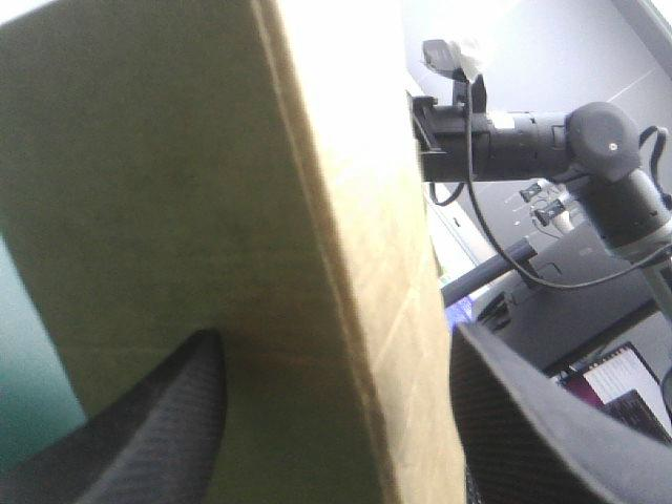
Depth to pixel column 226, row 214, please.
0.107m
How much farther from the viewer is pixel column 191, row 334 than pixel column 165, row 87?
0.022m
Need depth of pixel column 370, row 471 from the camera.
0.122m
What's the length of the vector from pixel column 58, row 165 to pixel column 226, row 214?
0.040m
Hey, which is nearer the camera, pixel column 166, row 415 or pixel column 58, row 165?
pixel column 166, row 415
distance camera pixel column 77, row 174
0.114m
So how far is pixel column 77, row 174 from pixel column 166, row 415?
0.059m
